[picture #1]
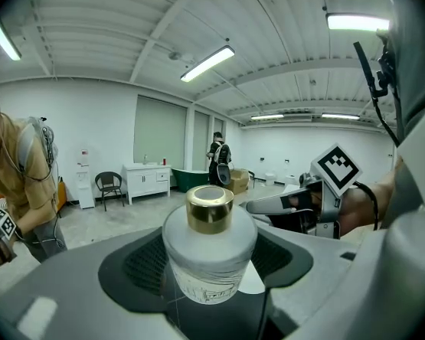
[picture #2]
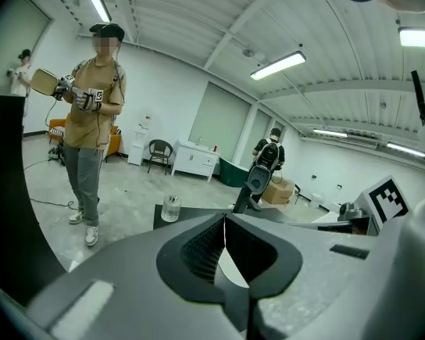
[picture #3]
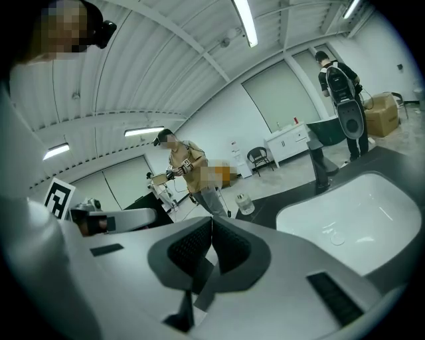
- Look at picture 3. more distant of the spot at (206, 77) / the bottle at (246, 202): The spot at (206, 77)
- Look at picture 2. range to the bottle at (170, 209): 0.40 m
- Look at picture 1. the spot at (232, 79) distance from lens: 2.27 m
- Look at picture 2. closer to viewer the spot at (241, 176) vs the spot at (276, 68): The spot at (276, 68)
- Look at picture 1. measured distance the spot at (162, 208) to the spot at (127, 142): 1.67 m
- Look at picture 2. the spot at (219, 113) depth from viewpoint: 3.04 m
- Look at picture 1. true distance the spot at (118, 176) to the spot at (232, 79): 3.30 m
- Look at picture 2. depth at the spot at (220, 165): 3.25 m
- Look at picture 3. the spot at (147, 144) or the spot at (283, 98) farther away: The spot at (147, 144)
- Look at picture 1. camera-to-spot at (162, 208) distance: 2.12 m
